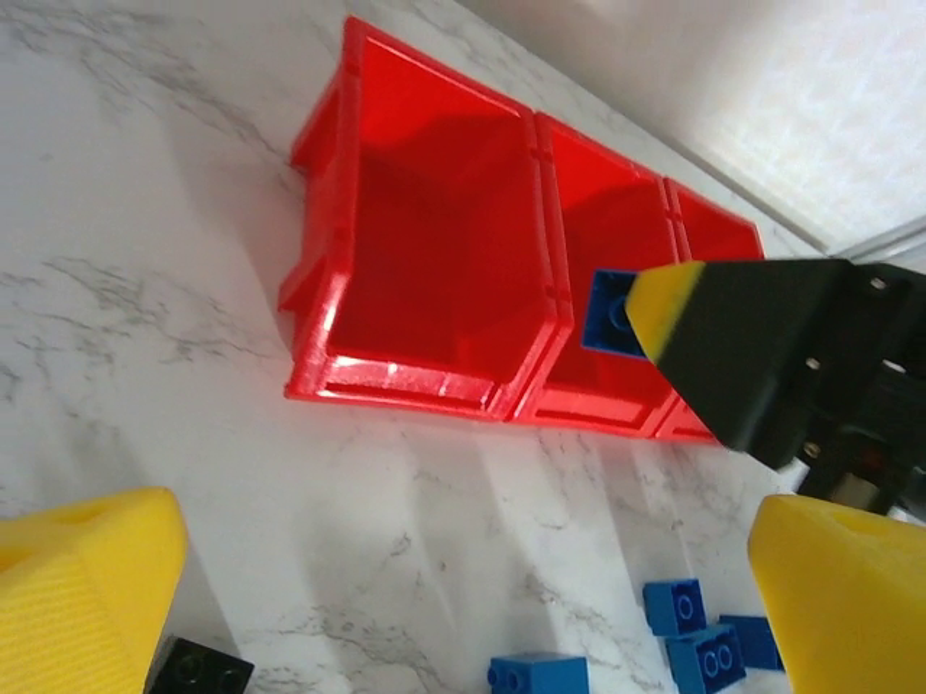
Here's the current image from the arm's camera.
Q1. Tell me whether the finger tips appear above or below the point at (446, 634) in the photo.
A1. Above.

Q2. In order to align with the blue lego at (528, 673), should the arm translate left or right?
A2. Right.

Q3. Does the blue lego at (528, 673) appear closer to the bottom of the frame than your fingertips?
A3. Yes.

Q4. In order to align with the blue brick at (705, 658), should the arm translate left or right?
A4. Right.

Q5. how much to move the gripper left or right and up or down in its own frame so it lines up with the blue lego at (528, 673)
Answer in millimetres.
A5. Right: 30 mm, then down: 195 mm.

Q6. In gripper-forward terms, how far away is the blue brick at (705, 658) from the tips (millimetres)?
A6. 141 mm.

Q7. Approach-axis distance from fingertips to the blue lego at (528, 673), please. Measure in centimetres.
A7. 8.8 cm.

